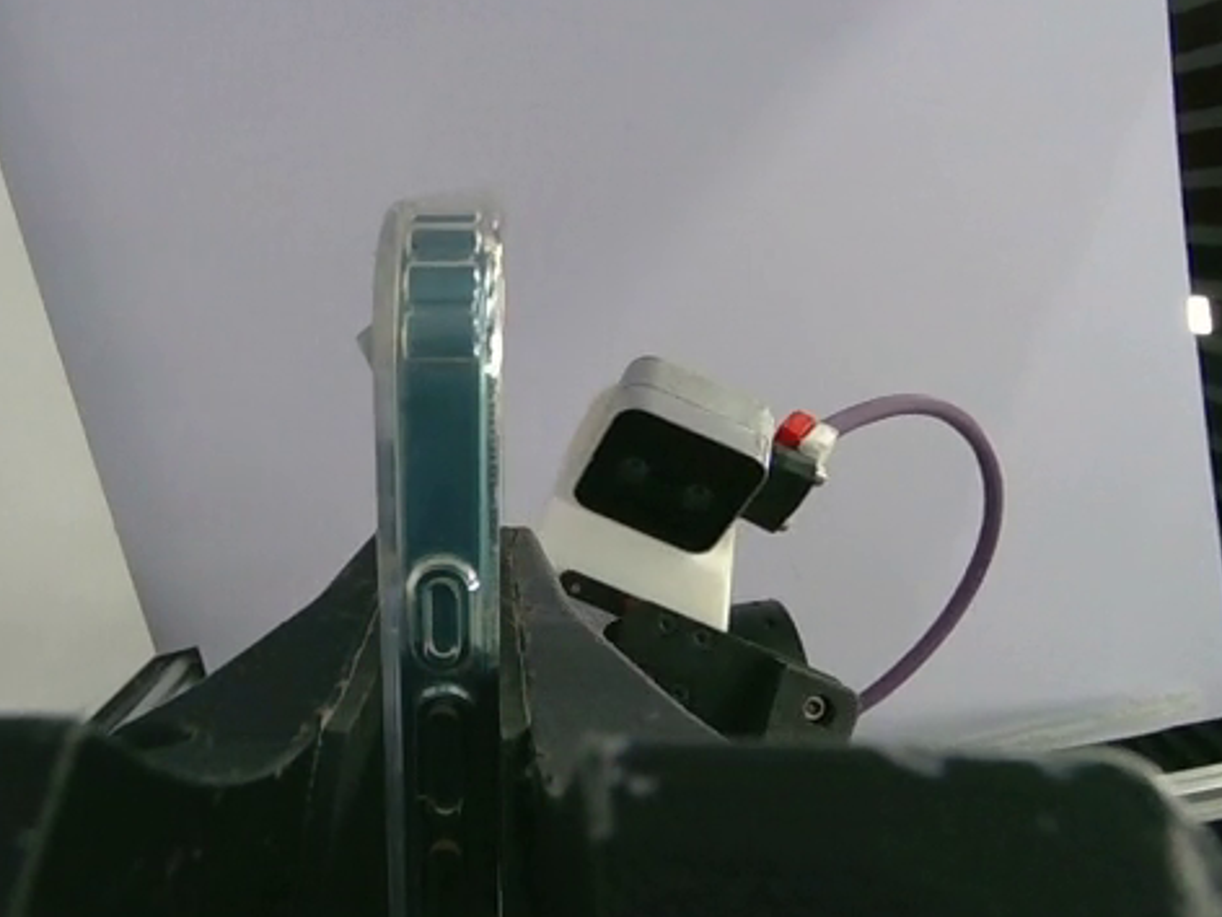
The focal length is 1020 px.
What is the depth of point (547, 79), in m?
0.810
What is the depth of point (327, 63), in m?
0.812
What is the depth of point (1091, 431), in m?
0.864
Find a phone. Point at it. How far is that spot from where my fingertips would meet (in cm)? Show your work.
Where the fingertips would meet: pixel (459, 543), depth ≈ 14.9 cm
Phone: pixel (438, 278), depth ≈ 9.1 cm
Forward = object depth - fingertip depth = 9.1 - 14.9 = -5.8 cm
Right of the fingertips ≈ 0.0 cm
Down from the fingertips ≈ -3.0 cm
Distance = sqrt(forward^2 + right^2 + down^2) = sqrt((-5.8)^2 + 0.0^2 + (-3.0)^2) = 6.5 cm
